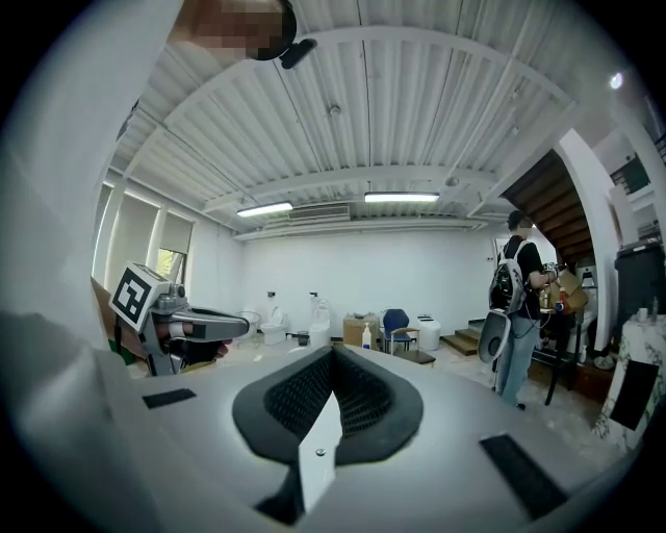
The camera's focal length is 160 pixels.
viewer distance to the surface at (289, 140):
61in.
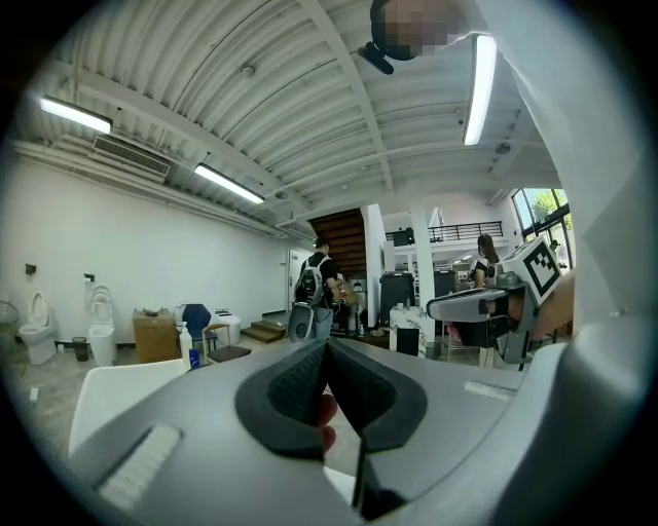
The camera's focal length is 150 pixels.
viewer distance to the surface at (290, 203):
126in.
